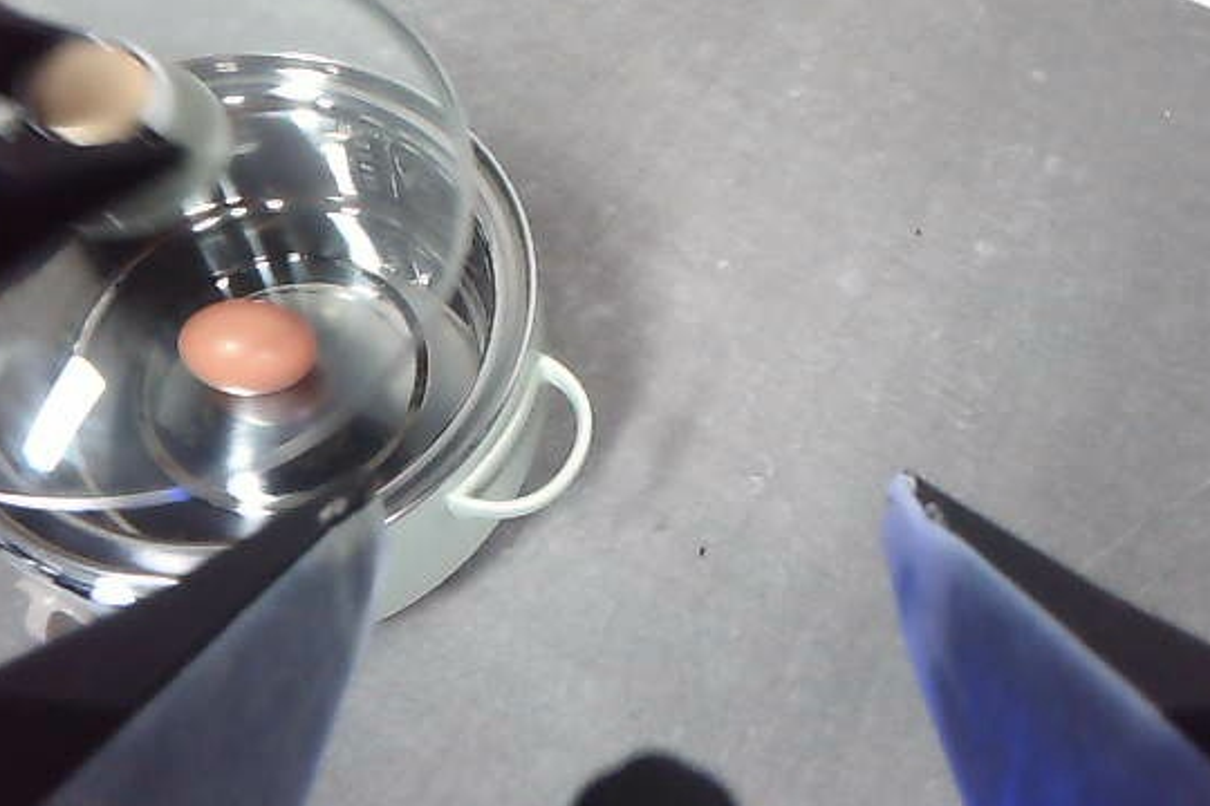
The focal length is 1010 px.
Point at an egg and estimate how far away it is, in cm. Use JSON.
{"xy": [245, 348], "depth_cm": 43.8}
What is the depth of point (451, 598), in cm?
48.2
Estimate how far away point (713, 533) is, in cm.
50.8
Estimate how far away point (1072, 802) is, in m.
0.088
